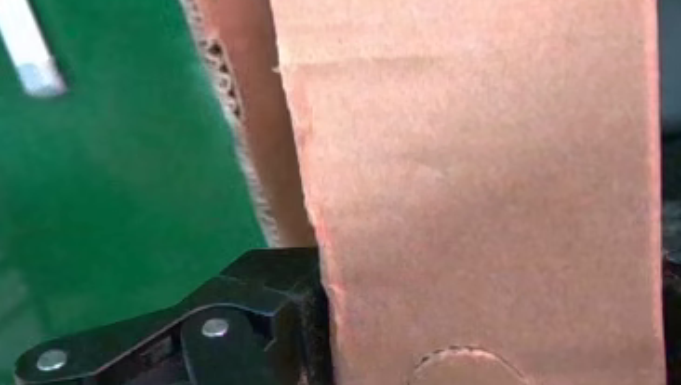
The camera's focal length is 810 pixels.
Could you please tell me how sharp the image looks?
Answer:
Somewhat soft and blurry
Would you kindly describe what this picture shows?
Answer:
A close-up view shows brown corrugated cardboard beside a black mechanical gripper, with a green surface in the background.
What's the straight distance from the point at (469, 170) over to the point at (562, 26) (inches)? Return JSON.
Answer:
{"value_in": 1.0}
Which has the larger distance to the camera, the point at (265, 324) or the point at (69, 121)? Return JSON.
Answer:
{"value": "point at (69, 121)"}
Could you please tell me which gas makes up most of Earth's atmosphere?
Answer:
Nitrogen
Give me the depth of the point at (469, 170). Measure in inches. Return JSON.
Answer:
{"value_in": 4.8}
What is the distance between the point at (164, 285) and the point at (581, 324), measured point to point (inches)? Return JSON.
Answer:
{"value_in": 57.2}
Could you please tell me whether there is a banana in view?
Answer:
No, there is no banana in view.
